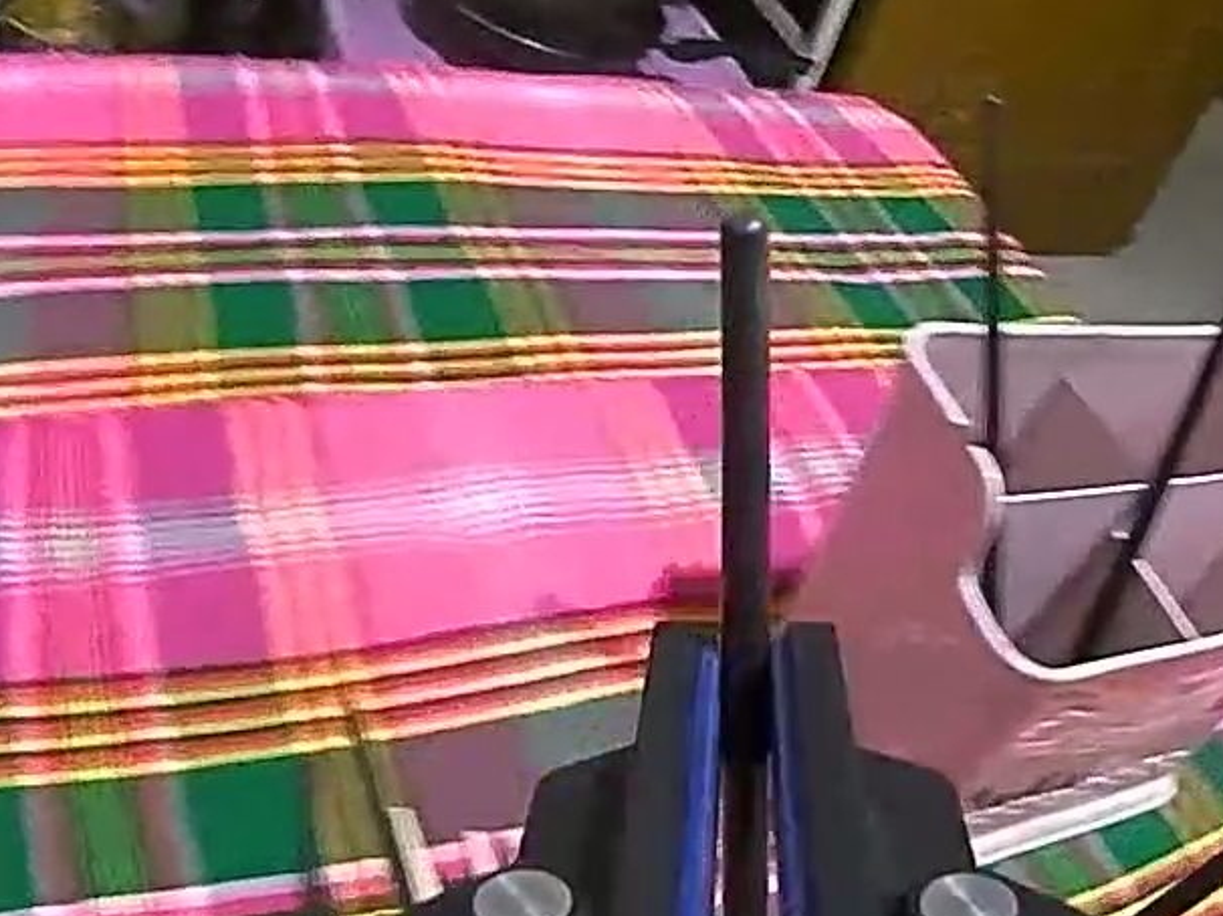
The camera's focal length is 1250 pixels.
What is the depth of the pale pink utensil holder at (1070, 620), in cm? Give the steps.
Actual span ≈ 13.8 cm
Opposite edges: (1061, 323), (1076, 783)
Apparent span = √((1076 - 1061)² + (783 - 323)²) = 460 px
Distance = focal length × actual span / apparent span = 1250 × 13.8 / 460 = 37.5 cm
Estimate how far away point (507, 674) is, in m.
0.364
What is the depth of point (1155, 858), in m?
0.386
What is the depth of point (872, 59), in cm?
170.3
